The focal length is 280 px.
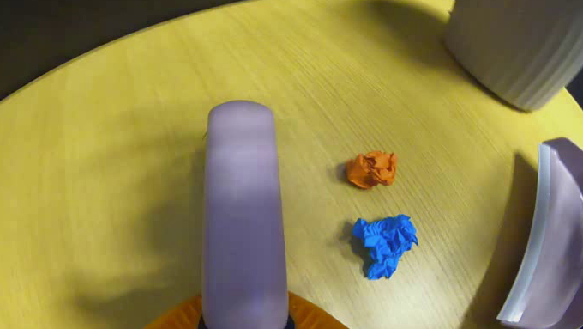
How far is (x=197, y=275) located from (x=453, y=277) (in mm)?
188

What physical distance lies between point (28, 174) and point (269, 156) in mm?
221

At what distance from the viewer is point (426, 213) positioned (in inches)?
7.45

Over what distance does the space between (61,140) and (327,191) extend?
0.23m

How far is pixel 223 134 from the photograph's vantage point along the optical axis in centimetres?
13.1

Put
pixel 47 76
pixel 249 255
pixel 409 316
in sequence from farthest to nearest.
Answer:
pixel 47 76
pixel 409 316
pixel 249 255

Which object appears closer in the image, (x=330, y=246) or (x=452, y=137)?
(x=330, y=246)

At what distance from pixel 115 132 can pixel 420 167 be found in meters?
0.25

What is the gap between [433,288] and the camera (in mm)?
163

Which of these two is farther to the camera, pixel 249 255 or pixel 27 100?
pixel 27 100

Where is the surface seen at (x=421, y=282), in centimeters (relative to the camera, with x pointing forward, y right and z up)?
(16.5, 9.7, -9.2)

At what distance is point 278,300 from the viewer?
3.97 inches

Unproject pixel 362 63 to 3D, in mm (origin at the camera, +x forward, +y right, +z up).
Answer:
(253, 74, 113)

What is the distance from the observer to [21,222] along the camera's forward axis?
0.455 feet

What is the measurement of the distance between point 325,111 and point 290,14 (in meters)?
0.17

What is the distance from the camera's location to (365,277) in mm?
164

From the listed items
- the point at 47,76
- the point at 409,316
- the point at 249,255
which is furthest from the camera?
the point at 47,76

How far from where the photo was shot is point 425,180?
0.660 feet

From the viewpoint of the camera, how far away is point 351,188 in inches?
7.48

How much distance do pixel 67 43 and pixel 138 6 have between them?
0.10 m

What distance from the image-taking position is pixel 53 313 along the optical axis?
4.46 inches

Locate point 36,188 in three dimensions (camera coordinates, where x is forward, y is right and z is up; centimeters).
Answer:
(15.5, -21.2, -2.2)

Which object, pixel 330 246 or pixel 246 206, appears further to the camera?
pixel 330 246
